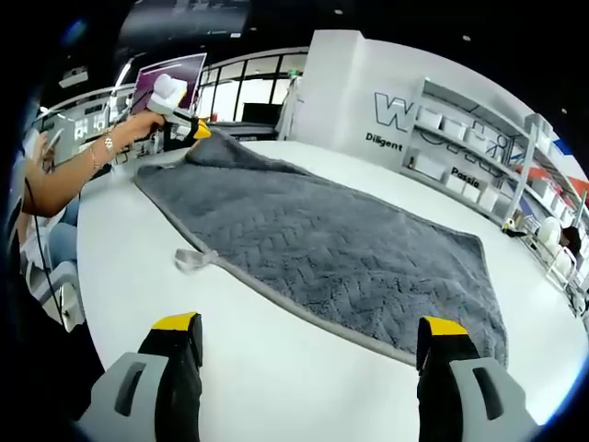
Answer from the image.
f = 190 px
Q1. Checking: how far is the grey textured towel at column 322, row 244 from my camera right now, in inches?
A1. Approx. 9 in.

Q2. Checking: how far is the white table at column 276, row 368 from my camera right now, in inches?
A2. Approx. 4 in.

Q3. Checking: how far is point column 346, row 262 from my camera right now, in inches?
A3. Approx. 8 in.

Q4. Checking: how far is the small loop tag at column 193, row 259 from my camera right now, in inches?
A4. Approx. 6 in.

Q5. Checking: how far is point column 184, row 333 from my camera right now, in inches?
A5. Approx. 3 in.

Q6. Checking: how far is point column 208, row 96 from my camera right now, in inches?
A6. Approx. 156 in.

